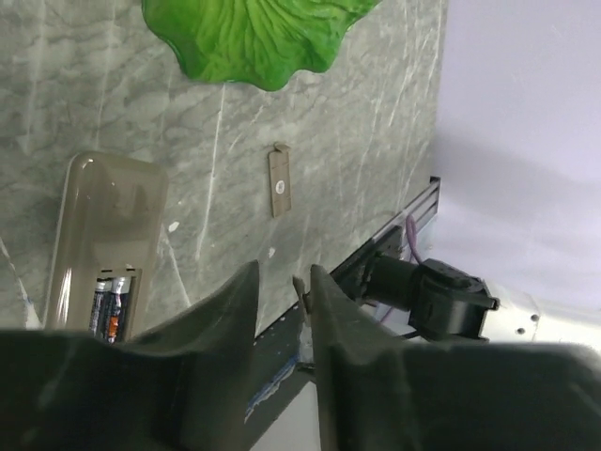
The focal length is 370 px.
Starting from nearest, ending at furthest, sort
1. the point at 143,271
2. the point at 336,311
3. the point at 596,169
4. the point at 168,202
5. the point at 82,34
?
the point at 336,311 → the point at 82,34 → the point at 143,271 → the point at 168,202 → the point at 596,169

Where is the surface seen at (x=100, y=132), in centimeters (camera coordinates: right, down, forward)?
(-9.9, -4.7, 18.1)

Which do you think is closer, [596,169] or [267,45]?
[267,45]

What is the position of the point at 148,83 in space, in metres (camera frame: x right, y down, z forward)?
(-0.081, -0.078, 0.196)

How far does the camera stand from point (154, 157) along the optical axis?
8.22 inches

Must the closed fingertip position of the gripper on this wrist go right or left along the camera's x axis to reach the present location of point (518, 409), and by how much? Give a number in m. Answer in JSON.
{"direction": "right", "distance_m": 0.024}

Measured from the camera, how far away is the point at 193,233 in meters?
0.245

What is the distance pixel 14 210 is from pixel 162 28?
0.112m

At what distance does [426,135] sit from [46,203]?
542 mm

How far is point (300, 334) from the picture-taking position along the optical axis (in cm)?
39.0

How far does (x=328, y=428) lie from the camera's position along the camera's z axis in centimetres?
7.0

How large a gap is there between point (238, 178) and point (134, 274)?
0.342 feet

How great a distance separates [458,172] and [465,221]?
95 millimetres

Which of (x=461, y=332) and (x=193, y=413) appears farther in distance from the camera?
(x=461, y=332)

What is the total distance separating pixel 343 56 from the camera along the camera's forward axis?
0.340 meters

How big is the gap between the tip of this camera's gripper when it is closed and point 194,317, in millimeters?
63

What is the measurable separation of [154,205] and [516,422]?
19.2 centimetres

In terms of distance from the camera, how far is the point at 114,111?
0.605 feet

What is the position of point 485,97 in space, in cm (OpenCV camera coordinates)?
(29.7, -20.9, 58.3)

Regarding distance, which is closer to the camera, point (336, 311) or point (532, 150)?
point (336, 311)

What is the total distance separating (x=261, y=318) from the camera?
0.331 m

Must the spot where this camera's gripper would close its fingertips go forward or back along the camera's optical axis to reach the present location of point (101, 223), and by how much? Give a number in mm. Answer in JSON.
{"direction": "forward", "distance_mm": 23}

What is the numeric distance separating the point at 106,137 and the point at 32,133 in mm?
32

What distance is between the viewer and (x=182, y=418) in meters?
0.060

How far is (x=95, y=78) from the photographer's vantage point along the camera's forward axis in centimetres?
17.4

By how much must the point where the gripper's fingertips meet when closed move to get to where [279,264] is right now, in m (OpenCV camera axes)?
(-0.012, 0.015, 0.184)

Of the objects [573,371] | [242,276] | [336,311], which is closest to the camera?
[573,371]
